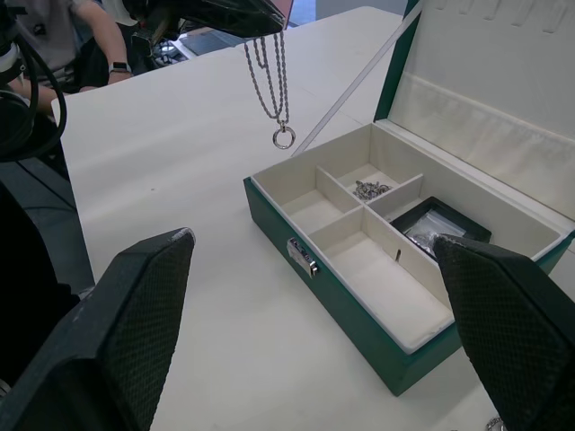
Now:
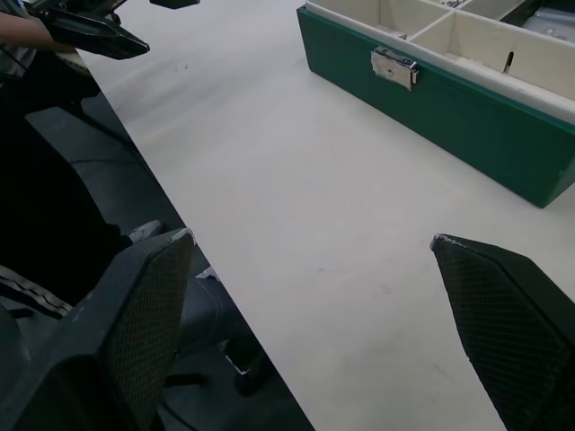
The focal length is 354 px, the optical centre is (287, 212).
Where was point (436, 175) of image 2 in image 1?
[325, 348]
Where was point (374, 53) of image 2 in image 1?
[289, 241]
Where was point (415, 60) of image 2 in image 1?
[314, 259]
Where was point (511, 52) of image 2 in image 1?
[399, 250]
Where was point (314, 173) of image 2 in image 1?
[232, 325]
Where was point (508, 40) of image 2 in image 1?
[396, 242]
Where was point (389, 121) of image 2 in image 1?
[302, 286]
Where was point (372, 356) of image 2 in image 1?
out of view
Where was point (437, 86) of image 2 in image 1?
[329, 282]
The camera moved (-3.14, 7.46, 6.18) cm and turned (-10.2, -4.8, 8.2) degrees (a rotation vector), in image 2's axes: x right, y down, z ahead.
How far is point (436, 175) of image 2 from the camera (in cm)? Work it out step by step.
Same point in image 1: (325, 348)
Lens distortion: small
Without the rotation = (325, 348) rotated by (10.2, 4.8, -8.2) degrees = (367, 273)
Disparity in y = 273 - 175 = 98 px
Pixels from centre = 273 - 212 = 61 px
Depth = (focal length × move down - pixels from centre × move ahead) / disparity = (354 × 7.46 - 61 × 6.18) / 98 = (2640.84 - 376.98) / 98 = 2263.86 / 98 = 23.1 cm
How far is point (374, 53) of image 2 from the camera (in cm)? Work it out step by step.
Same point in image 1: (289, 241)
Lens distortion: small
Without the rotation = (289, 241) rotated by (10.2, 4.8, -8.2) degrees = (318, 175)
Disparity in y = 175 - 53 = 122 px
Pixels from centre = 175 - 212 = -37 px
Depth = (focal length × move down - pixels from centre × move ahead) / disparity = (354 × 7.46 - (-37) × 6.18) / 122 = (2640.84 - (-228.66)) / 122 = 2869.5 / 122 = 23.5 cm
